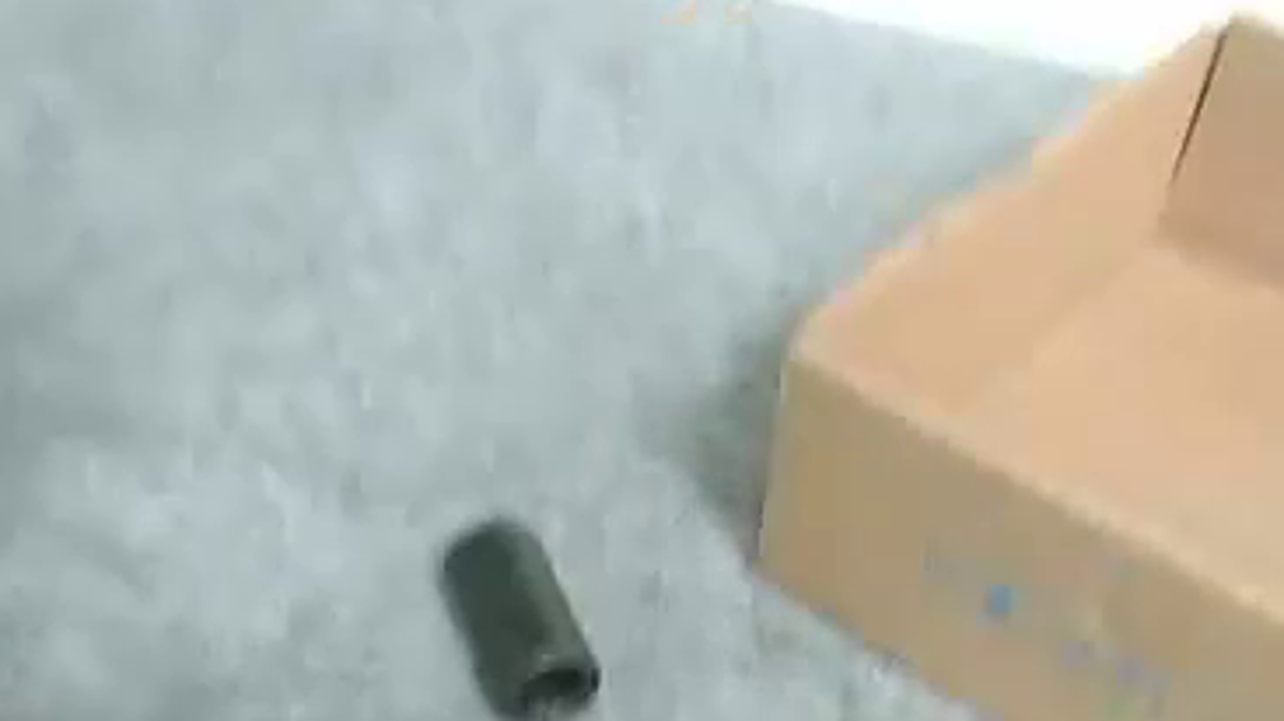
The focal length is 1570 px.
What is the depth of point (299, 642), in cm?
27.3
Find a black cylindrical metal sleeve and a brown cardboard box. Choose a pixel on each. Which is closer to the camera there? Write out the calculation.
Black cylindrical metal sleeve: pixel (509, 600), depth ~ 26.1 cm
Brown cardboard box: pixel (1191, 446), depth ~ 30.6 cm
Comparison: 26.1 < 30.6
Closer to the camera: black cylindrical metal sleeve
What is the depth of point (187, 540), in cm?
29.1
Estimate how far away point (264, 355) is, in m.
0.327
